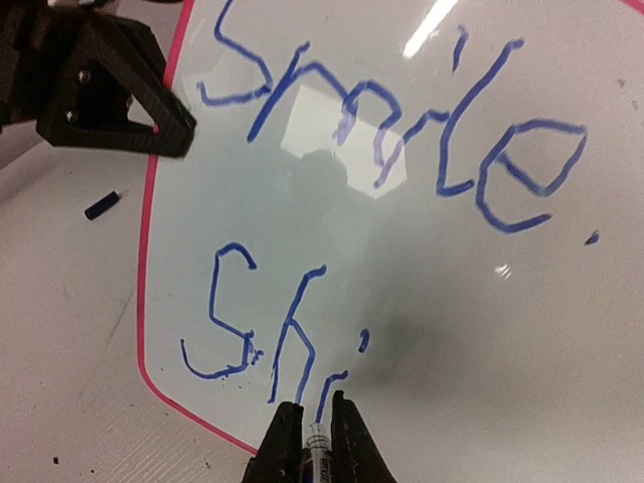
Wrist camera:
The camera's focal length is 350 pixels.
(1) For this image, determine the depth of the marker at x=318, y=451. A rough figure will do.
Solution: 0.08 meters.
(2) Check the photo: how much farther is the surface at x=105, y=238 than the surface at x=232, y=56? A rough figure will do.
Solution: 0.18 meters.
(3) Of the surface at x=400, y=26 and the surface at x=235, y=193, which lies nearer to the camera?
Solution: The surface at x=400, y=26.
